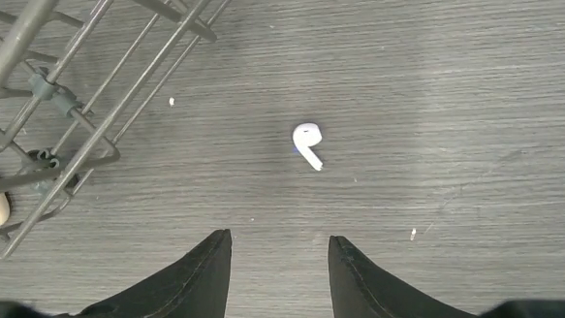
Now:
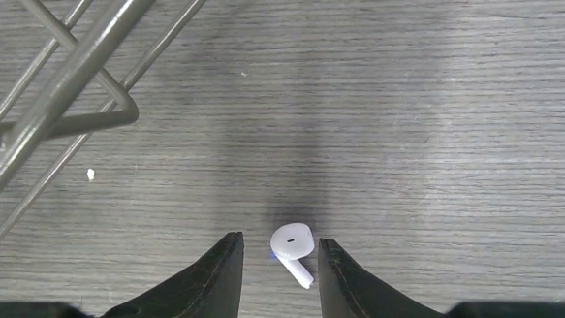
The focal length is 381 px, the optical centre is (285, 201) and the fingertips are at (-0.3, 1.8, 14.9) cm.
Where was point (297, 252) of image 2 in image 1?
[310, 140]
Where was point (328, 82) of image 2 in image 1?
[325, 28]
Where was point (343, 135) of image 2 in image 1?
[337, 62]
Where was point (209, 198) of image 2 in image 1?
[250, 112]
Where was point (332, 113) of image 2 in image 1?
[330, 48]
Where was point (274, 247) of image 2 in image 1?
[295, 140]
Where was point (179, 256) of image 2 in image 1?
[230, 155]
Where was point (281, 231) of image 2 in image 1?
[299, 128]
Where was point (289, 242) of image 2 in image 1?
[305, 133]
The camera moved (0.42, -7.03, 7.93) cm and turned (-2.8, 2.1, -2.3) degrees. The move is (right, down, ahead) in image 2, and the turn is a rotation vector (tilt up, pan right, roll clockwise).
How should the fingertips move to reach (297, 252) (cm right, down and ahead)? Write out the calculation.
In image 1: (310, 140)
Lens distortion: small
Corrected for the turn = (310, 140) rotated by (2.8, -2.1, 2.3) degrees = (299, 122)
Disparity in y = 122 − 252 = -130 px
Pixels from centre = 122 − 201 = -79 px
Depth = (focal length × move down − pixels from centre × move ahead) / disparity = (381 × (-7.03) − (-79) × 7.93) / (-130) = (-2678.43 − (-626.47)) / (-130) = -2051.96 / (-130) = 15.8 cm
Right of the camera = (x − centre x) × depth / focal length = (297 − 285) × 15.8 / 381 = 0.5 cm
Down from the camera = (y − centre y) × depth / focal length = (252 − 201) × 15.8 / 381 = 2.1 cm
Offset = (right, down, depth) − fingertips = (0.5, 2.1, 15.8) − (-0.3, 1.8, 14.9) = (0.8, 0.3, 0.9) cm
Would closing now pinch that exact spot? yes
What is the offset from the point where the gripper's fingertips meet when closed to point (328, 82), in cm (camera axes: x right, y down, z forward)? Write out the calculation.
In image 1: (325, 28)
Lens distortion: small
Corrected for the turn = (325, 28) rotated by (2.8, -2.1, 2.3) degrees = (319, 7)
Disparity in y = 7 − 82 = -75 px
Pixels from centre = 7 − 201 = -194 px
Depth = (focal length × move down − pixels from centre × move ahead) / disparity = (381 × (-7.03) − (-194) × 7.93) / (-75) = (-2678.43 − (-1538.42)) / (-75) = -1140.01 / (-75) = 15.2 cm
Right of the camera = (x − centre x) × depth / focal length = (328 − 285) × 15.2 / 381 = 1.7 cm
Down from the camera = (y − centre y) × depth / focal length = (82 − 201) × 15.2 / 381 = -4.7 cm
Offset = (right, down, depth) − fingertips = (1.7, -4.7, 15.2) − (-0.3, 1.8, 14.9) = (2.0, -6.5, 0.3) cm
Would closing now pinch that exact spot? no
